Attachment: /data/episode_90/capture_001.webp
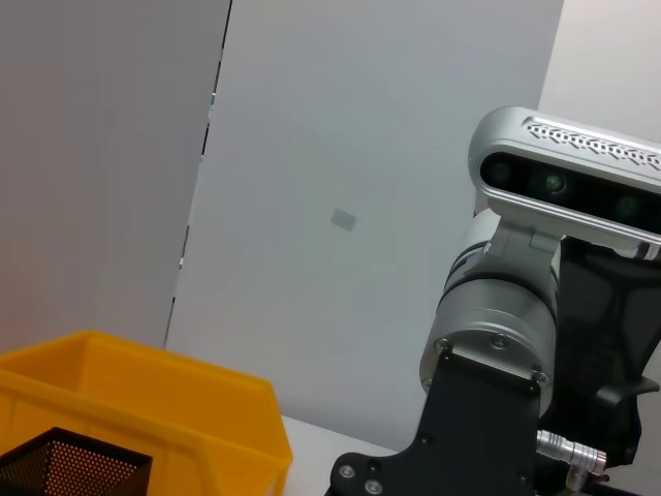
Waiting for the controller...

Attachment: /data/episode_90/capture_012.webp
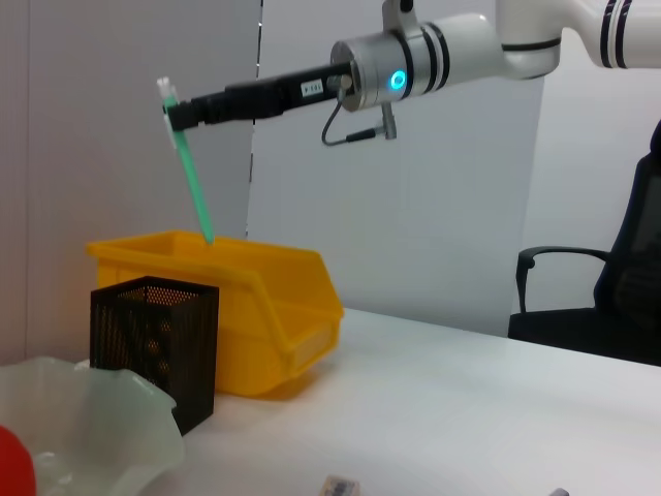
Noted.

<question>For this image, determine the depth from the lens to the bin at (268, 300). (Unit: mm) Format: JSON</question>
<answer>{"result_mm": 533}</answer>
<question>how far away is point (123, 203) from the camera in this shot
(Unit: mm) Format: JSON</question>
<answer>{"result_mm": 702}</answer>
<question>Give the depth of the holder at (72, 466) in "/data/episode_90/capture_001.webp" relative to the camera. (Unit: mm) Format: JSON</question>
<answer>{"result_mm": 402}</answer>
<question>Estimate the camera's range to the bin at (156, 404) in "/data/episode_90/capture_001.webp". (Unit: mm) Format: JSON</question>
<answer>{"result_mm": 560}</answer>
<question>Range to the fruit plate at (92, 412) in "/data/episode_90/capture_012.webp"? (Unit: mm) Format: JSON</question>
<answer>{"result_mm": 445}</answer>
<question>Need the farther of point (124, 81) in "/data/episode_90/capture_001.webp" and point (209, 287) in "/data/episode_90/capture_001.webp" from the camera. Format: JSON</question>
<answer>{"result": "point (209, 287) in \"/data/episode_90/capture_001.webp\""}</answer>
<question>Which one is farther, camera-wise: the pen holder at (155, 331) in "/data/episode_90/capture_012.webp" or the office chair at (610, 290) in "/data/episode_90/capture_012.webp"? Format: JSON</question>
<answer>{"result": "office chair"}</answer>
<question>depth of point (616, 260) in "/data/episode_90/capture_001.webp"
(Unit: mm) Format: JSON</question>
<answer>{"result_mm": 2133}</answer>
